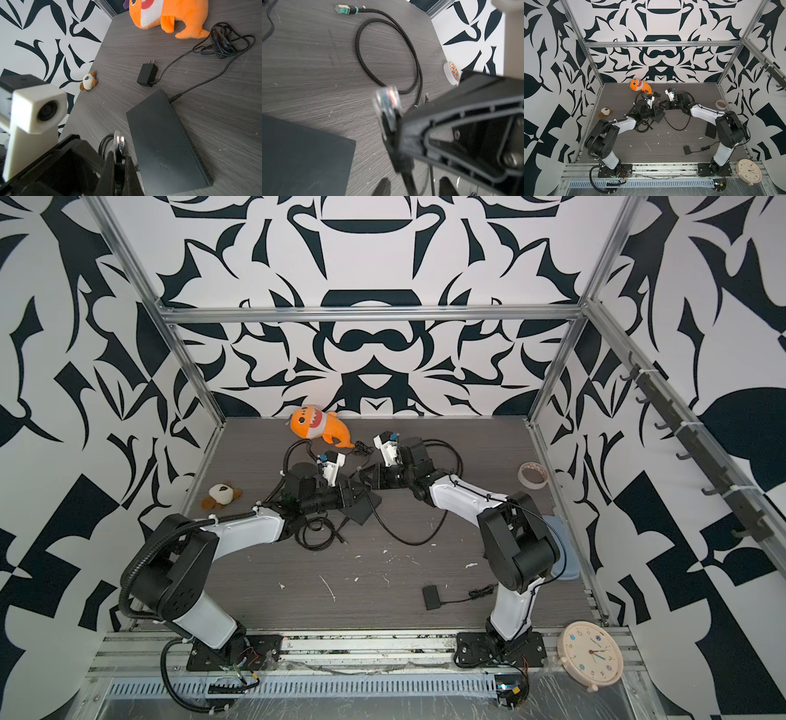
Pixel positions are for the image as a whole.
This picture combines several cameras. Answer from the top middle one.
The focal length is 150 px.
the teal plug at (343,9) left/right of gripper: left
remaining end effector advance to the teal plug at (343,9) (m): 0.251
